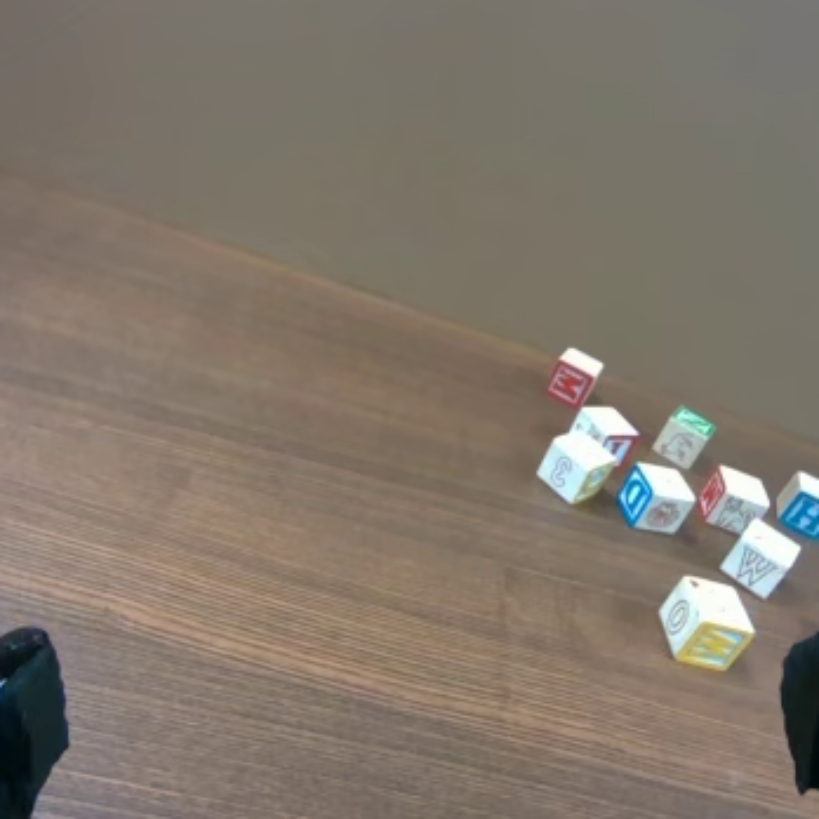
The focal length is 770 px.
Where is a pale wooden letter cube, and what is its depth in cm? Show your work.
Pixel: (756, 563)
Edge pixels: (738, 543), (785, 574)
Size in the image = sqrt((785 - 738)^2 + (574 - 543)^2) = 56 px
Real size ≈ 3.0 cm
Distance from the camera = focal length * real size / size in the image = 770 * 3.0 / 56 = 41.2 cm
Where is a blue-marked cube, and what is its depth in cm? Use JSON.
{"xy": [808, 509], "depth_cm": 51.5}
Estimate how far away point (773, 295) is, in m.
0.611
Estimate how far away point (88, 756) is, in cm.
24.2
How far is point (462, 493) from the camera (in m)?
0.431
